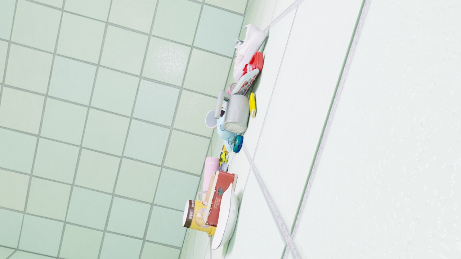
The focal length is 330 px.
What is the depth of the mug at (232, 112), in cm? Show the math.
Edges: (237, 94), (230, 131)
Actual size across the view ≈ 12.4 cm
Size in the image = √((237 - 230)² + (131 - 94)²) = 38 px
Distance = focal length · actual size / size in the image = 330 · 12.4 / 38 = 107.7 cm
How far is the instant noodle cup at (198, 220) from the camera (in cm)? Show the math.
Edges: (187, 200), (213, 235)
Actual size across the view ≈ 15.2 cm
Size in the image = √((213 - 187)² + (235 - 200)²) = 44 px
Distance = focal length · actual size / size in the image = 330 · 15.2 / 44 = 114.0 cm
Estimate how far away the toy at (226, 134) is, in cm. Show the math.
Edges: (217, 120), (233, 149)
Actual size across the view ≈ 11.6 cm
Size in the image = √((233 - 217)² + (149 - 120)²) = 33 px
Distance = focal length · actual size / size in the image = 330 · 11.6 / 33 = 116.0 cm
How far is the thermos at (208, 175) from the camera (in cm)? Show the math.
Edges: (213, 157), (203, 201)
Actual size across the view ≈ 19.4 cm
Size in the image = √((213 - 203)² + (201 - 157)²) = 45 px
Distance = focal length · actual size / size in the image = 330 · 19.4 / 45 = 142.3 cm
